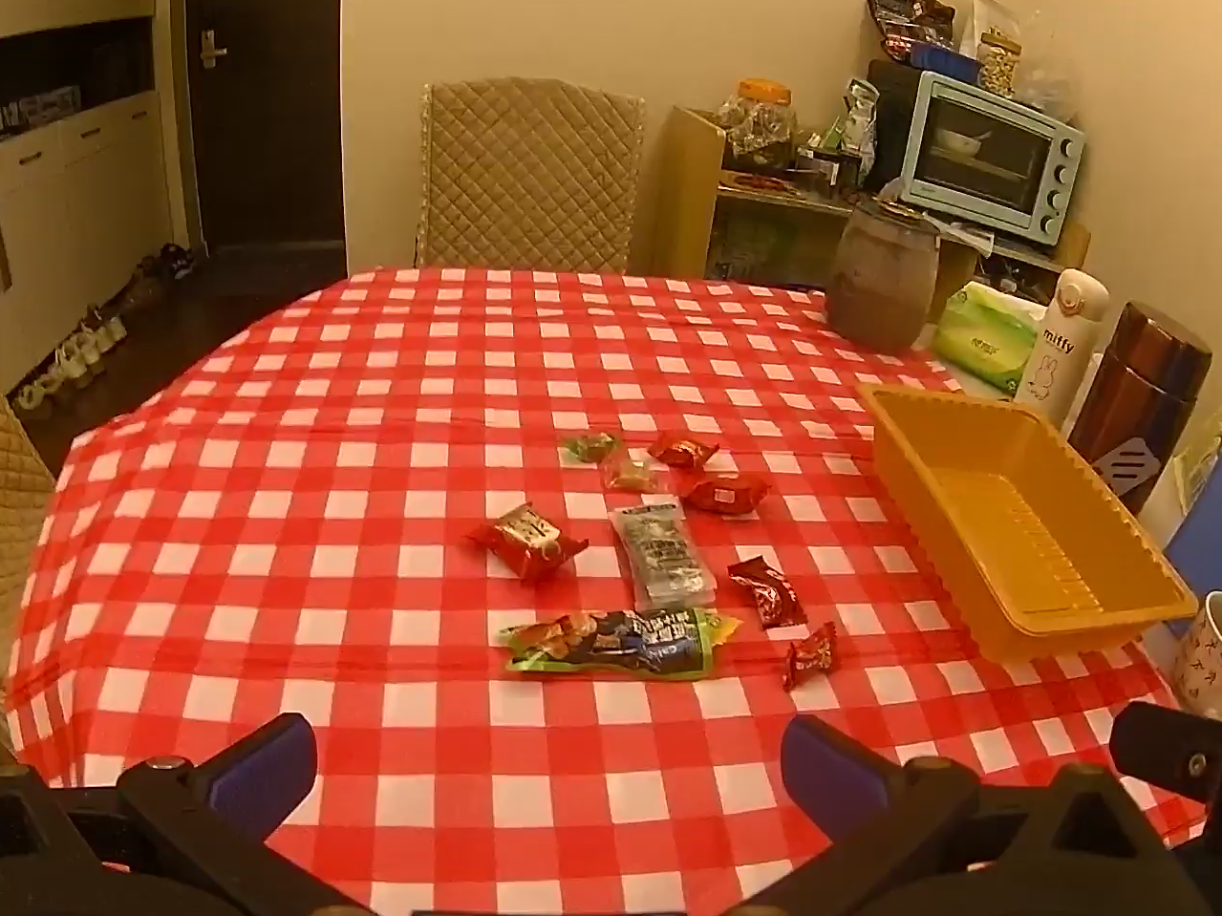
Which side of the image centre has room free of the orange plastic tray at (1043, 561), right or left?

Left

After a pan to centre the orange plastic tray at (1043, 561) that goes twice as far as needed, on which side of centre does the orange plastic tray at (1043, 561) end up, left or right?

Left

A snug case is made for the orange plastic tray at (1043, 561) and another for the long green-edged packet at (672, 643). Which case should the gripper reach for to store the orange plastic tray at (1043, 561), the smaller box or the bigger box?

The bigger box

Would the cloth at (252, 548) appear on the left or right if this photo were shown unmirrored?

Left

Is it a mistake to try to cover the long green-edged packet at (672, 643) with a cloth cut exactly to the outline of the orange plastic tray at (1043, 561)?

No

